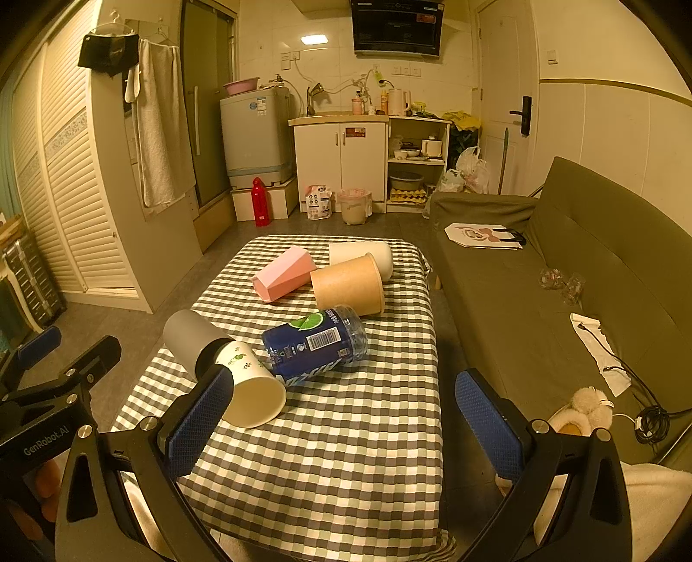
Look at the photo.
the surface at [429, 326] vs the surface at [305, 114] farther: The surface at [305, 114]
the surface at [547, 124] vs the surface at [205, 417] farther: The surface at [547, 124]
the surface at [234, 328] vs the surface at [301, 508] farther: The surface at [234, 328]
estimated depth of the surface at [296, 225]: 195.9 cm
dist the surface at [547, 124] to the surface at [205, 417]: 166.2 cm
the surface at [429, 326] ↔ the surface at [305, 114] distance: 232.5 cm
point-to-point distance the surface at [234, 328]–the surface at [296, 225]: 169.1 cm
